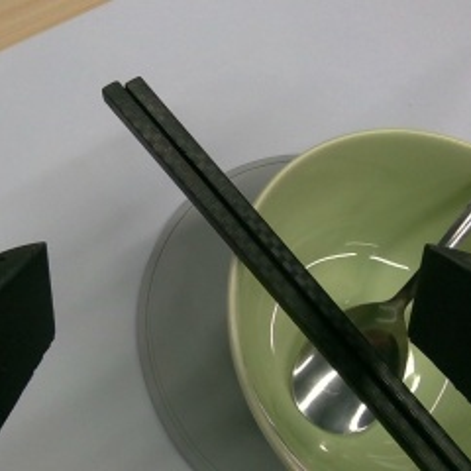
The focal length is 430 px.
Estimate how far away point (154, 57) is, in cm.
22.9
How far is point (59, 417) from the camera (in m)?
0.165
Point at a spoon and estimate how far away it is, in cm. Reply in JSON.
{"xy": [328, 403], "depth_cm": 14.8}
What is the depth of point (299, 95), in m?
0.229
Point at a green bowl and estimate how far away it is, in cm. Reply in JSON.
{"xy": [366, 199], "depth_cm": 16.3}
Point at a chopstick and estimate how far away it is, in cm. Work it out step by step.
Location: (254, 240)
Endpoints: (270, 294), (303, 266)
Size in the image = √((303 - 270)² + (294 - 266)²) = 43 px
Actual size ≈ 1.1 cm
Depth = focal length · actual size / size in the image = 430 · 1.1 / 43 = 11.0 cm
